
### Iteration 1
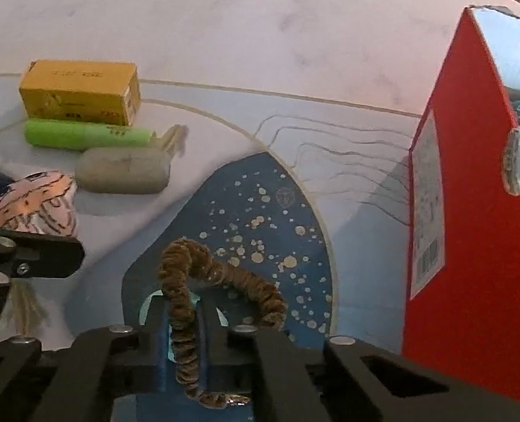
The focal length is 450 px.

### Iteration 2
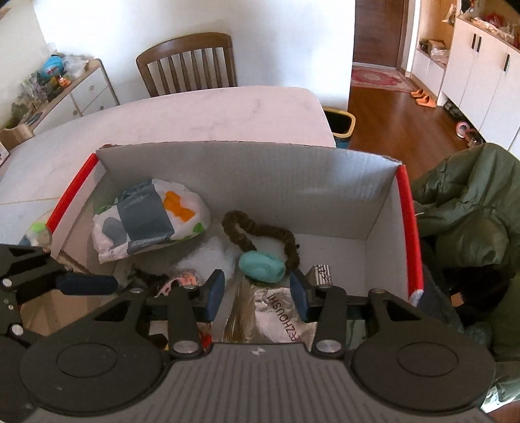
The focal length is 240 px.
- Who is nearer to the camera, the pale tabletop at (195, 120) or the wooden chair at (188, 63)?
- The pale tabletop.
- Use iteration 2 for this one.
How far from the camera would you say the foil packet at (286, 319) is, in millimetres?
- About 158 mm.
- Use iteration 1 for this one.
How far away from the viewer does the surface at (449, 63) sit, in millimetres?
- About 211 mm.
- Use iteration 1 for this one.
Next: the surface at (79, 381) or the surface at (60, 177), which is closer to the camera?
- The surface at (79, 381).
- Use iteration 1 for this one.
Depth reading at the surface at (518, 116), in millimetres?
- About 206 mm.
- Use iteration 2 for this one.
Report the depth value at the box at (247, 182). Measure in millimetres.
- About 200 mm.
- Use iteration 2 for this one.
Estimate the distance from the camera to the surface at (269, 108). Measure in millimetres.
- About 389 mm.
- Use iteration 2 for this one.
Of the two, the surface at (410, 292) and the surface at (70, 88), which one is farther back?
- The surface at (70, 88).
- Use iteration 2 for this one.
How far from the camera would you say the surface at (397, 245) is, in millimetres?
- About 134 mm.
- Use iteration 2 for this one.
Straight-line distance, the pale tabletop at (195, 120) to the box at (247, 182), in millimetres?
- About 258 mm.
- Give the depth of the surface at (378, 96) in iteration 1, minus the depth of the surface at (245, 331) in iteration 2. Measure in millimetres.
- 145 mm.
